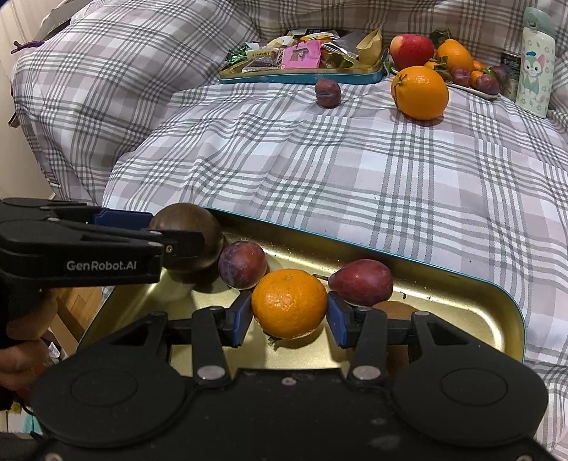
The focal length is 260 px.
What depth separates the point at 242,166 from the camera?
281 millimetres

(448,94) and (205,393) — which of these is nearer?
(205,393)

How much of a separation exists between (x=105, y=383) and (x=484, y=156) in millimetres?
334

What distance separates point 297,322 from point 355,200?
0.424 feet

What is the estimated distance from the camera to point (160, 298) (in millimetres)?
220

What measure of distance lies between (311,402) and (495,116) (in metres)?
0.409

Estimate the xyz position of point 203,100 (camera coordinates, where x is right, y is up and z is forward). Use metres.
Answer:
(-0.162, 0.245, 0.429)

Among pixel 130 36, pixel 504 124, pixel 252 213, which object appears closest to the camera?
pixel 252 213

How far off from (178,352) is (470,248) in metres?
0.239

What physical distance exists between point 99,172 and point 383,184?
1.426 ft

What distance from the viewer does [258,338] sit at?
0.188m

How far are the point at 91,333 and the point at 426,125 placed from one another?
40.6 cm

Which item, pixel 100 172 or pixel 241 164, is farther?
pixel 100 172

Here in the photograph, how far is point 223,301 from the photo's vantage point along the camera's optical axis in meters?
0.211

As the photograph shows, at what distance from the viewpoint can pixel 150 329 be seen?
7.5cm

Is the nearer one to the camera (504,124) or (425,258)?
(425,258)

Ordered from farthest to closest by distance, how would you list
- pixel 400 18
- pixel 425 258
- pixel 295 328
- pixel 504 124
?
pixel 400 18
pixel 504 124
pixel 425 258
pixel 295 328

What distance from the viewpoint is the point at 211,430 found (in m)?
0.039

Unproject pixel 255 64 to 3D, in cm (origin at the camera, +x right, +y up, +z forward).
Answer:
(-6.1, 28.8, 38.6)

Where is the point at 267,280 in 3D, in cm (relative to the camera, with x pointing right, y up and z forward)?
(-1.2, -2.5, 14.0)

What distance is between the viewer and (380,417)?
4.2 cm

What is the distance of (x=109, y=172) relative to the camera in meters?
0.379

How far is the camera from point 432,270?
0.535 feet
